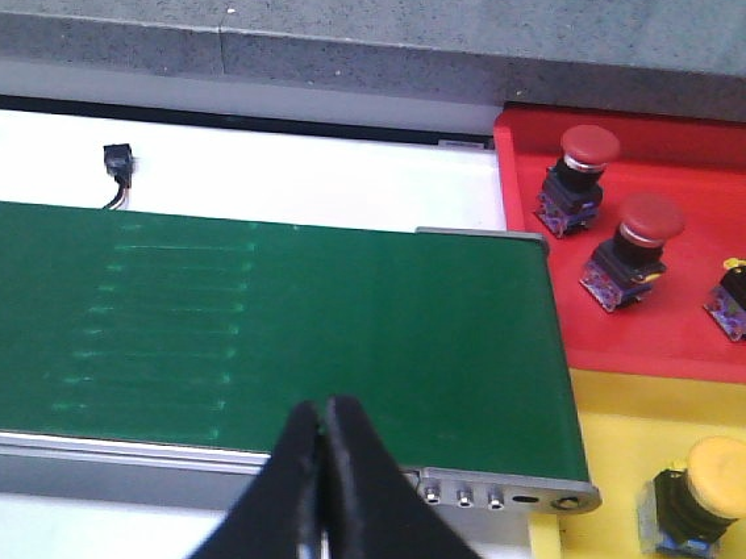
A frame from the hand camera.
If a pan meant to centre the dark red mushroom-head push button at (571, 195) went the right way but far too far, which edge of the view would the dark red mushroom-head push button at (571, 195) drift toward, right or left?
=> left
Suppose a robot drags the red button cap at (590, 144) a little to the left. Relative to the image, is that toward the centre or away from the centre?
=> toward the centre
